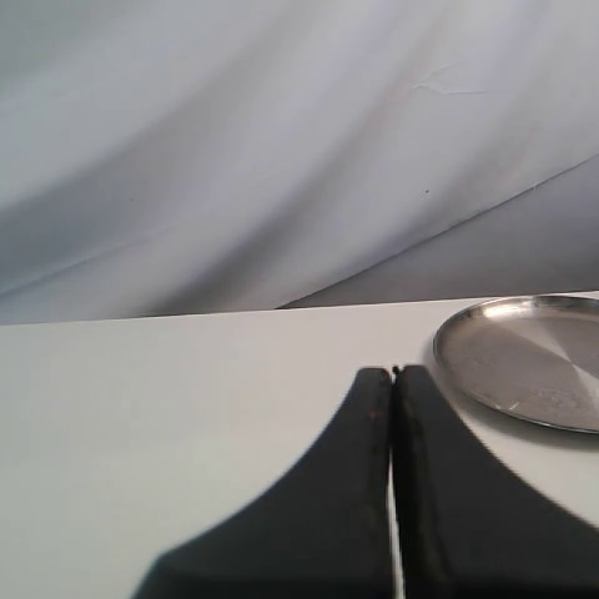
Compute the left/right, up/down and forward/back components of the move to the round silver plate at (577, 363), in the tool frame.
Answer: Move 13.5 cm right, 14.6 cm down and 29.1 cm forward.
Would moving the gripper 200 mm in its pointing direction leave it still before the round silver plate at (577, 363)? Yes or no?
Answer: yes
